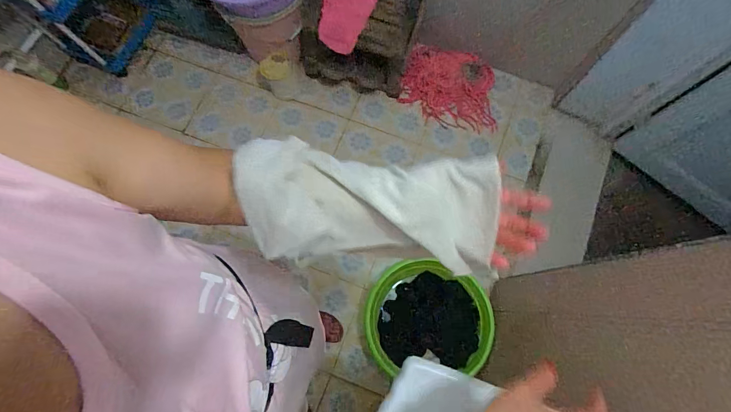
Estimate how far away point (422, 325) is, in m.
1.196
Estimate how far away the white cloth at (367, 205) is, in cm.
39.0
